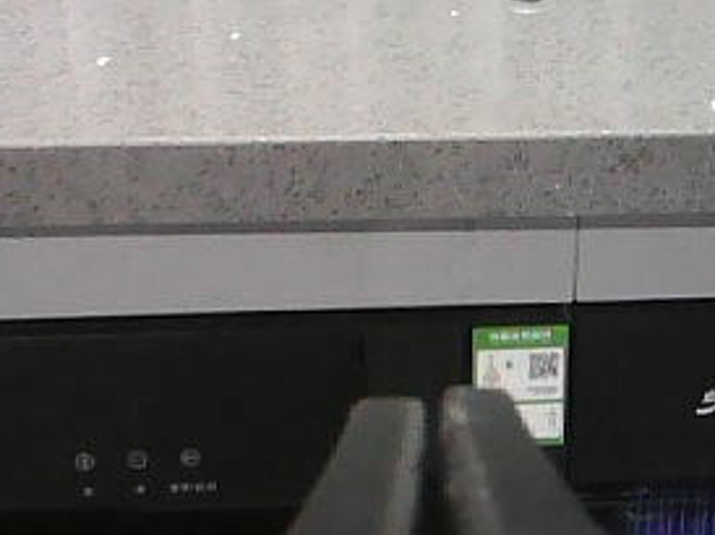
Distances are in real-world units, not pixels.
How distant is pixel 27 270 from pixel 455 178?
0.635 feet

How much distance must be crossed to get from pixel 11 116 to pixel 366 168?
162 millimetres

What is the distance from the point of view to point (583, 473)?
64.2cm

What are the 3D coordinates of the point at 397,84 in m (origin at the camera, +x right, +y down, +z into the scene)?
(0.019, -0.087, 0.613)

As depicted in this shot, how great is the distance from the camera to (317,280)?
0.591m

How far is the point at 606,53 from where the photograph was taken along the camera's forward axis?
65.0cm

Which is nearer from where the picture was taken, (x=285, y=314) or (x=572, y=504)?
(x=572, y=504)

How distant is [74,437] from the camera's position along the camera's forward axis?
625 millimetres

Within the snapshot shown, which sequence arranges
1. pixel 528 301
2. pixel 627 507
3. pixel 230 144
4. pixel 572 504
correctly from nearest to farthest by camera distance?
pixel 572 504
pixel 230 144
pixel 528 301
pixel 627 507

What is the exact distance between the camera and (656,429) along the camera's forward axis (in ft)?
2.071

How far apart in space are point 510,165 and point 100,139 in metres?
0.176

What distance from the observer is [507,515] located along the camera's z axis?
0.311 feet

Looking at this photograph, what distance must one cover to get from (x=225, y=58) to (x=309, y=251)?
129 millimetres

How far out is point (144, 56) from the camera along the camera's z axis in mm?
659

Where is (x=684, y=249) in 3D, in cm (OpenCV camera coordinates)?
(14.8, -0.8, 58.3)

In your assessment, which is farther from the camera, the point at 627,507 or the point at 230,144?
the point at 627,507

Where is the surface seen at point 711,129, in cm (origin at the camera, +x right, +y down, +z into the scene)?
(15.3, -6.0, 55.4)

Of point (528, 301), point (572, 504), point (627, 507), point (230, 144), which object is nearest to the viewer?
point (572, 504)

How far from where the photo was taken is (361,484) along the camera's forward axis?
0.328ft

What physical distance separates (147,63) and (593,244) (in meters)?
0.241

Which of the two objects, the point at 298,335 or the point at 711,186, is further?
the point at 298,335

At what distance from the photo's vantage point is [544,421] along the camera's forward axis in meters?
0.628

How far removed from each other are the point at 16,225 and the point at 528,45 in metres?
0.273
